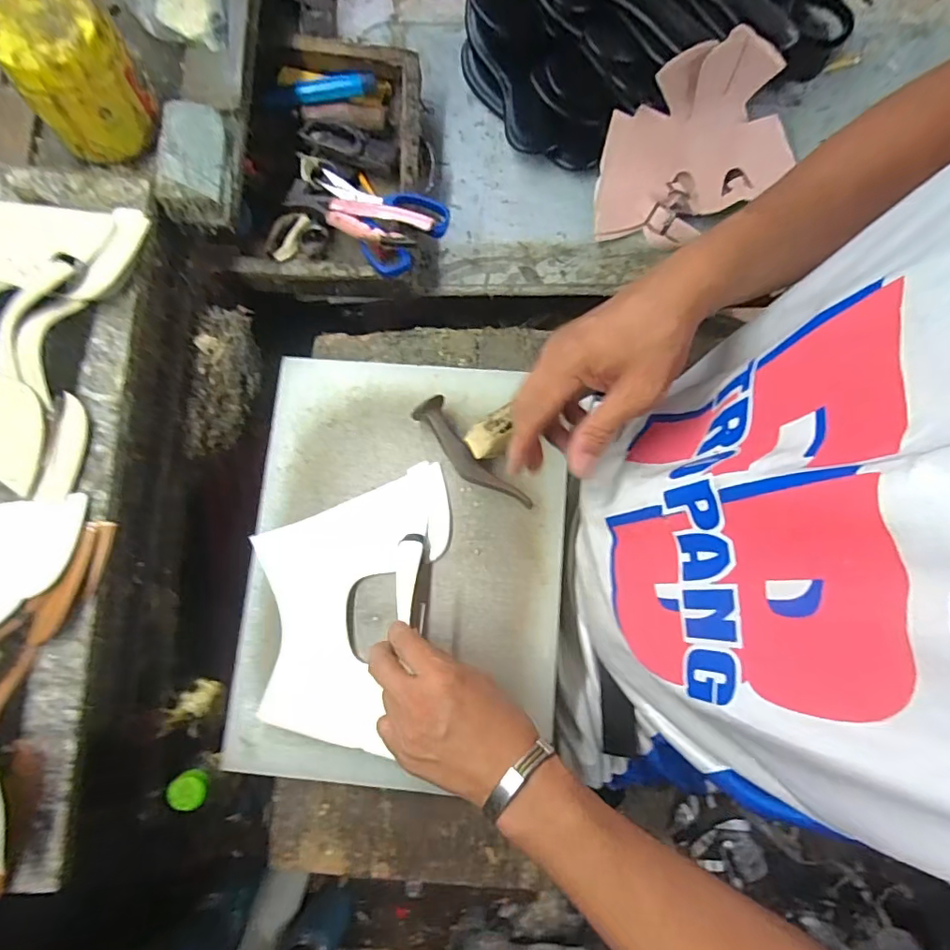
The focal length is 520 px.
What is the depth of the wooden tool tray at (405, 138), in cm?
61.6
